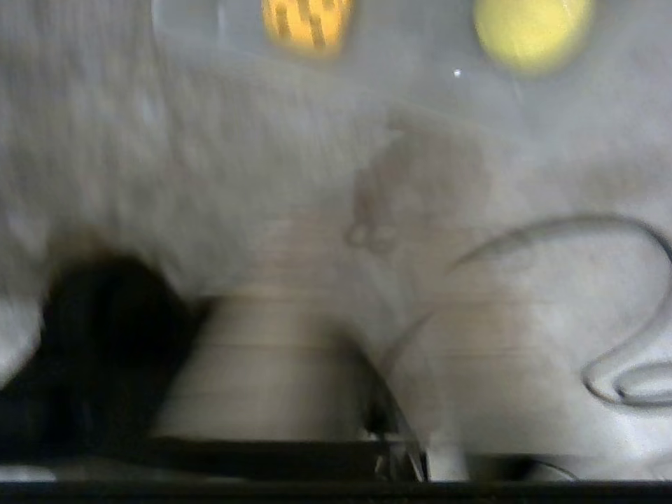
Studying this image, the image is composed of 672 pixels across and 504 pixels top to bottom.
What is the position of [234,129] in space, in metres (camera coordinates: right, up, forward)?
(-0.086, 0.104, 0.379)

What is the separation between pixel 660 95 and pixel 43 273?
2.073 feet

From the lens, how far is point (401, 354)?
0.594 meters

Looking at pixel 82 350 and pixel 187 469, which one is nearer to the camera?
pixel 187 469

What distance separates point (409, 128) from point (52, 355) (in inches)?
14.40

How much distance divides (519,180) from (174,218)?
330mm

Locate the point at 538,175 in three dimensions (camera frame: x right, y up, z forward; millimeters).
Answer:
(178, 68, 400)

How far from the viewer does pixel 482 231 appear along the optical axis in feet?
1.459

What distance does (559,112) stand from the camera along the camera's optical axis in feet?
1.178

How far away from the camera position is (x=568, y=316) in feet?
1.743

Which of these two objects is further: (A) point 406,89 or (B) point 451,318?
(B) point 451,318

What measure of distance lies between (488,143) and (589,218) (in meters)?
0.137

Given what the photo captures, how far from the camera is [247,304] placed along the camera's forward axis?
52.6 centimetres

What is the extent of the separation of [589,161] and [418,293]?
21.4 centimetres

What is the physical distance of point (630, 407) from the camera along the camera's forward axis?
0.680m

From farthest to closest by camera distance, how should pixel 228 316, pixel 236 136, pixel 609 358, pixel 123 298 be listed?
1. pixel 609 358
2. pixel 228 316
3. pixel 123 298
4. pixel 236 136

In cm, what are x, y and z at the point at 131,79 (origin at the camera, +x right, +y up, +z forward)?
(-16.3, 13.7, 35.1)

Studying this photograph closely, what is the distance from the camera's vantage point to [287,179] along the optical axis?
0.412 meters

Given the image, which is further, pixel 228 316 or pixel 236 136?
pixel 228 316

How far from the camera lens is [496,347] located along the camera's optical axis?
577mm

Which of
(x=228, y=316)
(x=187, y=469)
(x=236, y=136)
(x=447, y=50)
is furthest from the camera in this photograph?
(x=228, y=316)

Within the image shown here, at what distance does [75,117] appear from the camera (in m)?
0.375

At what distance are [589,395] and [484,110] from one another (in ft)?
1.651
